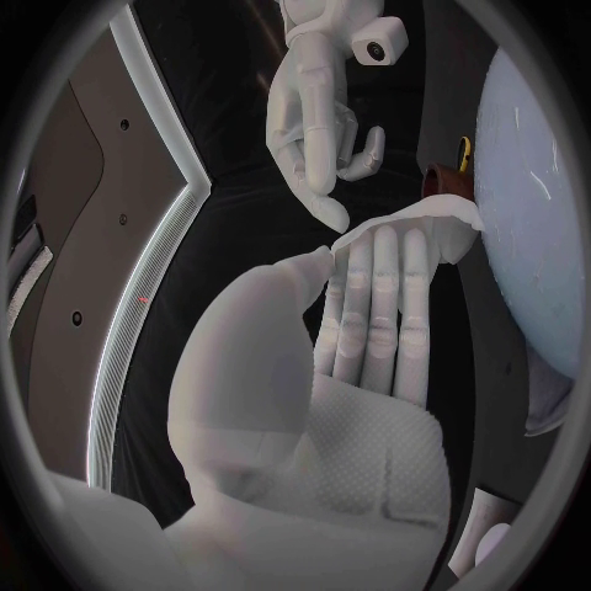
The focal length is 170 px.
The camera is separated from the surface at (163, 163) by 83cm.
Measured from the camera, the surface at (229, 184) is 120cm away.
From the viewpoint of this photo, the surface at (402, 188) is 70cm away.
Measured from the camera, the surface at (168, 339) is 81cm away.
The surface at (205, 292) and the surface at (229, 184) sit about 81cm from each other.
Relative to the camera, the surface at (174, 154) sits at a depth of 88cm.
